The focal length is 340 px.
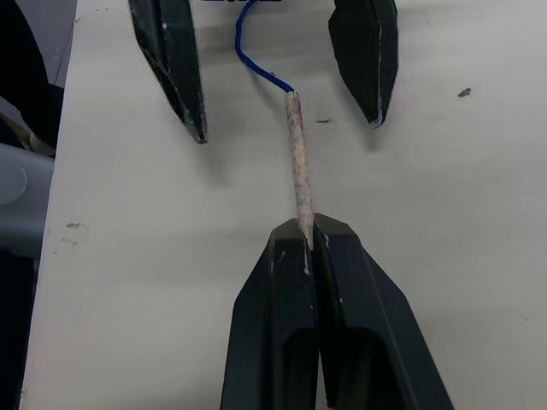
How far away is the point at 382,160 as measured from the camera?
119 mm

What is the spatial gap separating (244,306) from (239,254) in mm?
38

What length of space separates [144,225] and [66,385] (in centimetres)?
4.8

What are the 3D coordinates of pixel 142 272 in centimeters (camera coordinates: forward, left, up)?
(10.2, 3.9, -2.2)

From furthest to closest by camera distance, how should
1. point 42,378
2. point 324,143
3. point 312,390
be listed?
point 324,143 → point 42,378 → point 312,390

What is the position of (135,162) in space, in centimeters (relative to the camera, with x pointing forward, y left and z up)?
(12.0, 4.9, 1.4)

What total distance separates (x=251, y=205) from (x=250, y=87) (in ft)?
0.17

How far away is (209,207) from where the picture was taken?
0.363 ft

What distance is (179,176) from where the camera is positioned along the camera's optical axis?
0.12 m

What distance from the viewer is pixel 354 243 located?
0.07 meters

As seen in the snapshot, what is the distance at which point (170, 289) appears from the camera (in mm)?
99

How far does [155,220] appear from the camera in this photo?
10.9 centimetres

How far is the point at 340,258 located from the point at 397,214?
0.151ft

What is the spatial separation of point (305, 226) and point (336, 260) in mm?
28

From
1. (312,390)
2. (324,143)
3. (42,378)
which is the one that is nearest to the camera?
(312,390)

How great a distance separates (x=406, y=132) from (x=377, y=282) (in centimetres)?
7.7

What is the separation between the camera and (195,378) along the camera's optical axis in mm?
88

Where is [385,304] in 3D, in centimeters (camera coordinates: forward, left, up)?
(6.4, -2.2, -2.0)

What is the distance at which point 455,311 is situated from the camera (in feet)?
0.31

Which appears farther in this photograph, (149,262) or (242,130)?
(242,130)

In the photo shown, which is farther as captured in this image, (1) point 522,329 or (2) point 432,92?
(2) point 432,92

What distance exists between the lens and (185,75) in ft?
0.31

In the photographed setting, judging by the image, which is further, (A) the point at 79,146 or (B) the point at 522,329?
(A) the point at 79,146
